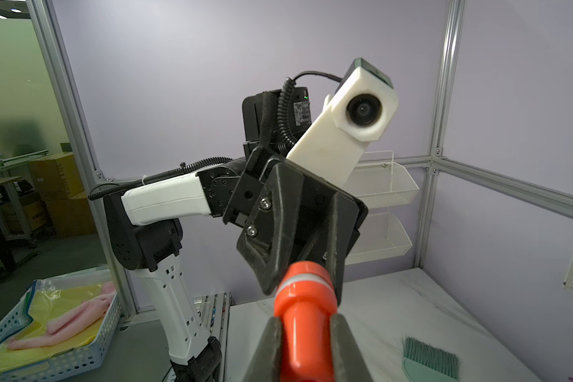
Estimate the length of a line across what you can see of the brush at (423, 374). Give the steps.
Physical span ≈ 12.2 cm
Edge pixels: (405, 374), (458, 374)
Apparent span = 458 - 405 = 53 px
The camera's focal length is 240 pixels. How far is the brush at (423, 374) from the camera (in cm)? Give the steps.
Distance = focal length * physical span / apparent span = 240 * 12.2 / 53 = 55.2 cm
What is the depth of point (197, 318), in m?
0.482
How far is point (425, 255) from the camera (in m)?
0.948
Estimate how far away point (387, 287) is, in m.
0.839
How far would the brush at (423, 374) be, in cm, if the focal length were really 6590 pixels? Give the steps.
Distance = focal length * physical span / apparent span = 6590 * 12.2 / 53 = 1516.9 cm
